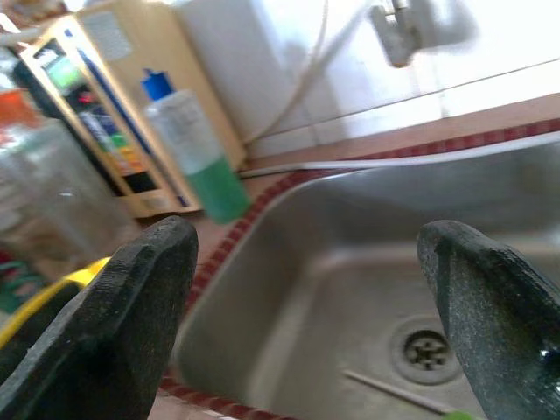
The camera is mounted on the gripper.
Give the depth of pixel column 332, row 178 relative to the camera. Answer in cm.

46.1 cm

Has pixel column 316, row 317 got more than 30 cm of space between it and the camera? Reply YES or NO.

YES

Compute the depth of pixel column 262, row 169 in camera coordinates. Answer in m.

0.530 m

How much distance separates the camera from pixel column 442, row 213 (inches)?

16.6 in

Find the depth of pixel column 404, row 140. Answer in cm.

44.5 cm

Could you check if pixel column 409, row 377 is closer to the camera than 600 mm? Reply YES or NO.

YES

